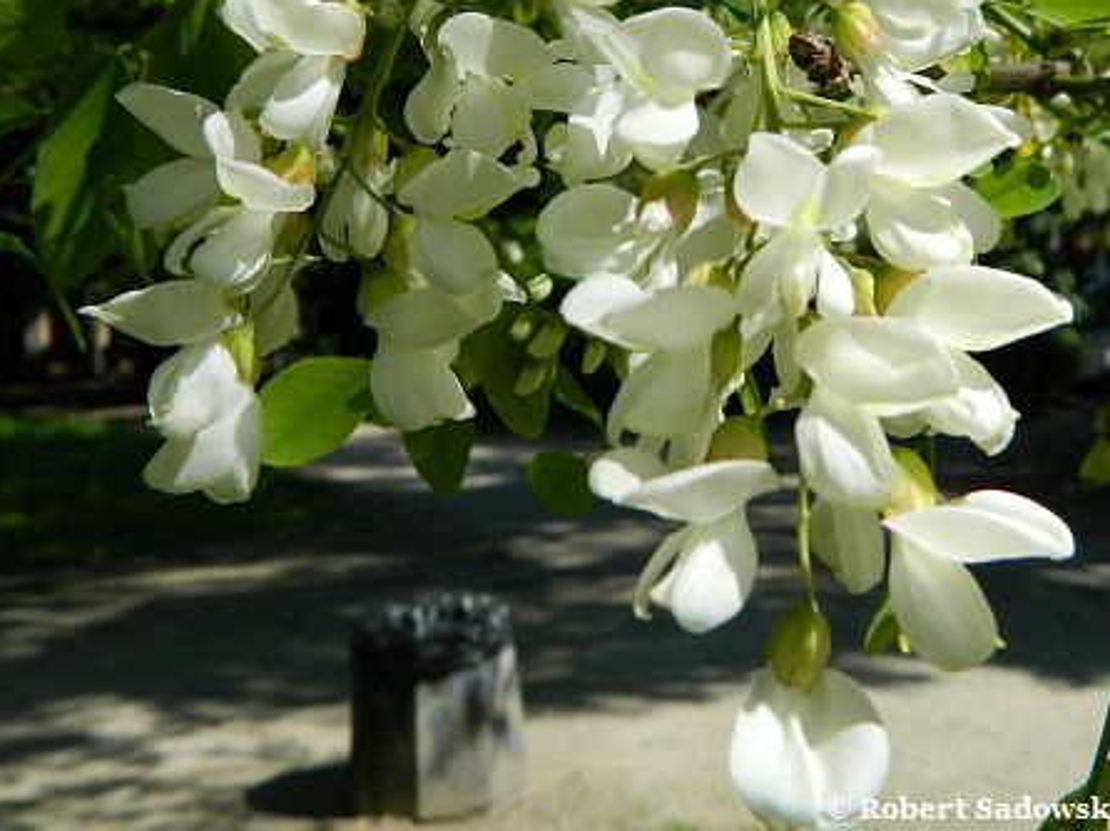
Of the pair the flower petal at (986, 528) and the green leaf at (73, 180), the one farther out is the green leaf.
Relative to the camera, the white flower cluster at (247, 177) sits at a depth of 9 inches.
